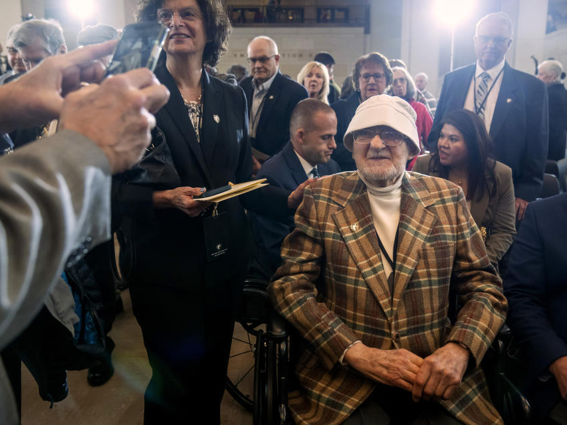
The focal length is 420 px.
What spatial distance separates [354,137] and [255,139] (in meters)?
1.76

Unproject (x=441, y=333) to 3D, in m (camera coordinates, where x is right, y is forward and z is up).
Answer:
(0.62, 1.69, -0.48)

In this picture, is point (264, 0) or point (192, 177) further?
point (264, 0)

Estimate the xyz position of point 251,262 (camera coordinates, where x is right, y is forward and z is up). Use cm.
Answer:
(-20, 260, -31)

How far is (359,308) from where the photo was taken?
1668mm

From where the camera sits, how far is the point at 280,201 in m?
2.26

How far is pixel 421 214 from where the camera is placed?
1.74 metres

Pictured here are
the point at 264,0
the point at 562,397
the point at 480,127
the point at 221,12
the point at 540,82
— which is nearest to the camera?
the point at 562,397

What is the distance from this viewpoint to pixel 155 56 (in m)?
0.81

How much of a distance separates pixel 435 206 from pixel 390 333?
55 cm

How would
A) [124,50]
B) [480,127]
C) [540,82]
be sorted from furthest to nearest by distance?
[540,82] > [480,127] > [124,50]

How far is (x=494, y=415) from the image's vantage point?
59.8 inches

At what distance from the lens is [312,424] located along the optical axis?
4.92 ft

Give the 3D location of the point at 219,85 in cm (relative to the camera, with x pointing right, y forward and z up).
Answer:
(-28, 183, 55)

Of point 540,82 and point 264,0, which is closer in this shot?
point 540,82

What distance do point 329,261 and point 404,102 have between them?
79 cm

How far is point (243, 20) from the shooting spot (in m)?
13.5

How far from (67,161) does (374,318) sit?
53.5 inches

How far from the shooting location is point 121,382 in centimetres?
265

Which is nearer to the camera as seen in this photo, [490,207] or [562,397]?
[562,397]

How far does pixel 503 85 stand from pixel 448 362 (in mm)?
2689

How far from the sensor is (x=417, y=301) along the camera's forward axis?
1.64 m

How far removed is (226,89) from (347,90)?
13.8 ft
